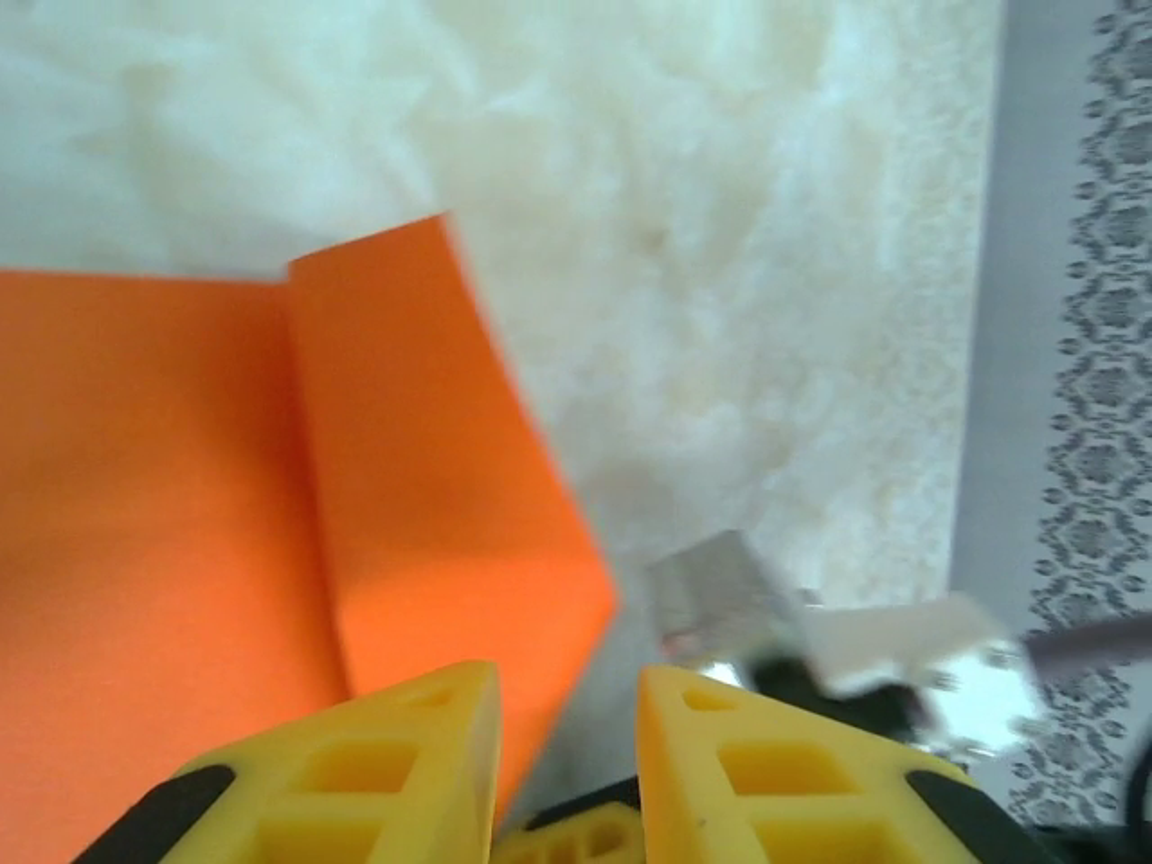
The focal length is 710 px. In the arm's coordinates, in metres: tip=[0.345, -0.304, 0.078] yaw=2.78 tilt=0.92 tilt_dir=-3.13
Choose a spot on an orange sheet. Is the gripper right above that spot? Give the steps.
Orange sheet: pixel (186, 612)
Going straight down, the gripper lands at: (310, 583)
Gap right in the image ≈ -0.022 m
Gap up in the image ≈ 0.001 m
Image right, in the arm's axes = (cos(yaw), sin(yaw)) = (cos(2.78), sin(2.78)) = (-0.935, 0.354)
Image up, in the arm's axes = (-sin(yaw), cos(yaw)) = (-0.354, -0.935)
Move = gap right * image right + gap up * image up = -0.022 * (-0.935, 0.354) + 0.001 * (-0.354, -0.935) = (0.020, -0.009) m
Target = tip + move = (0.345, -0.304) + (0.020, -0.009) = (0.365, -0.313) m
Distance to move = sqrt(0.020^2 + (-0.009)^2) = 0.022 m
Lined up (within 0.02 m)? 0.022 >= 0.02, so no
